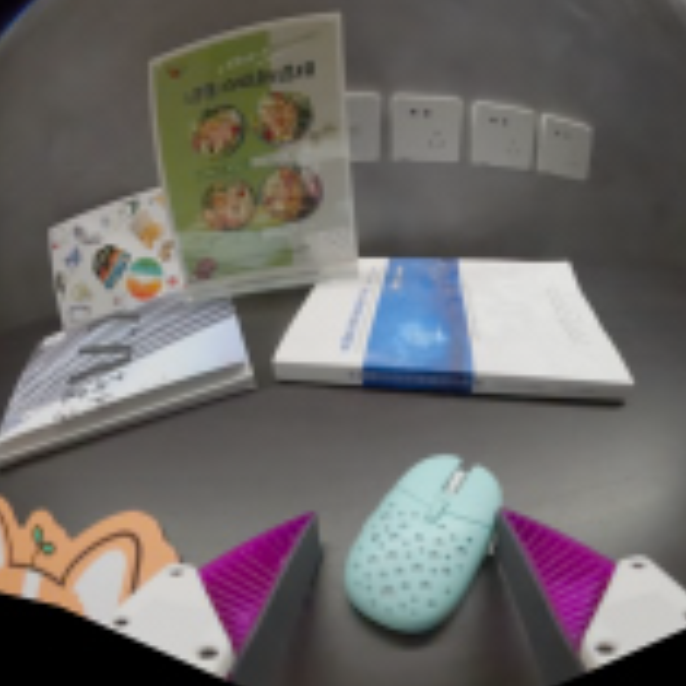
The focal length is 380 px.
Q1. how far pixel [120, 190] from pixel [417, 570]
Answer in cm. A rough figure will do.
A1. 54

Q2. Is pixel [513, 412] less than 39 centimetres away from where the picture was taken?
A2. yes

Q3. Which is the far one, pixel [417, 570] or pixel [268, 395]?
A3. pixel [268, 395]

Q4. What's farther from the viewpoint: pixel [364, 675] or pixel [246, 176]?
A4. pixel [246, 176]

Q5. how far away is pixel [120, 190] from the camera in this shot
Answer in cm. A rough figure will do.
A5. 43

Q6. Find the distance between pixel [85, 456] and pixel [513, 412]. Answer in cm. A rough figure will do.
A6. 34

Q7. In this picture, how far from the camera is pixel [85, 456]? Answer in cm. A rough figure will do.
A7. 25

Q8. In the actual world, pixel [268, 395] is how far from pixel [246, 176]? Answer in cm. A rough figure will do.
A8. 23

